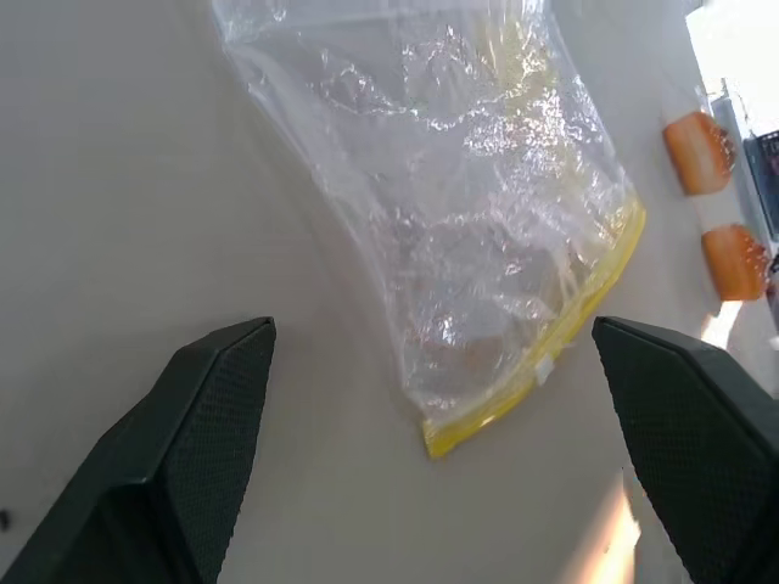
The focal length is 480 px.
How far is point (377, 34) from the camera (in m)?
0.127
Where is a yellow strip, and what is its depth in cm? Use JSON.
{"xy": [442, 438], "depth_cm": 12.7}
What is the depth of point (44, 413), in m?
0.073
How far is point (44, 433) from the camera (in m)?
0.073
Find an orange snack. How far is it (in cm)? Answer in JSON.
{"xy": [701, 151], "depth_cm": 41.7}
